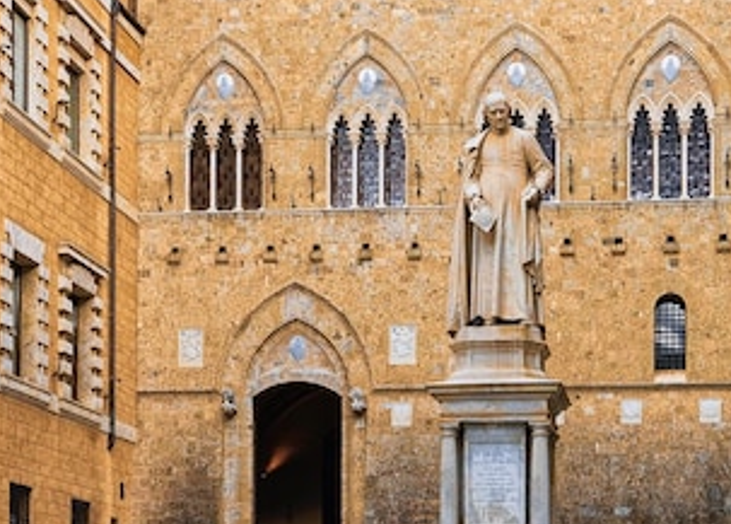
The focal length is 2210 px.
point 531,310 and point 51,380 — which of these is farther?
point 51,380

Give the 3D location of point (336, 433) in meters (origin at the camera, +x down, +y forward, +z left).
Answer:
(3.76, 48.75, 0.63)

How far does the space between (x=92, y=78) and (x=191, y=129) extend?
3467mm

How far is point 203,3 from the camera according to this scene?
4263 centimetres

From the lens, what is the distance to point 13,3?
35.0m

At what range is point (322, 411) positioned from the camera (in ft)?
162

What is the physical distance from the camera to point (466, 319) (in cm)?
2149

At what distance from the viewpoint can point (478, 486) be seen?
20870 mm

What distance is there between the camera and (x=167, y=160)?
42365 mm

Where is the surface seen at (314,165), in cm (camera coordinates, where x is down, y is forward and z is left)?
(-183, 4191, 96)

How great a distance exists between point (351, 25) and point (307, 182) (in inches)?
122

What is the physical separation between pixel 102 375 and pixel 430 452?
20.1 ft

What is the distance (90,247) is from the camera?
39189 mm

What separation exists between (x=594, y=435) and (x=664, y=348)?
2.07 metres

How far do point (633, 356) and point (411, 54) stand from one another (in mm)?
7056

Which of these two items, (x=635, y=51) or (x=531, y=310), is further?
(x=635, y=51)

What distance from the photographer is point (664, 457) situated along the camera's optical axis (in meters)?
39.8

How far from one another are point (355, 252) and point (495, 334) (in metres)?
20.2

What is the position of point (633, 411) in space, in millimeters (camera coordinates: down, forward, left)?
(2719, 40097, -4865)

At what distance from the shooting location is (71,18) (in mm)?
38041
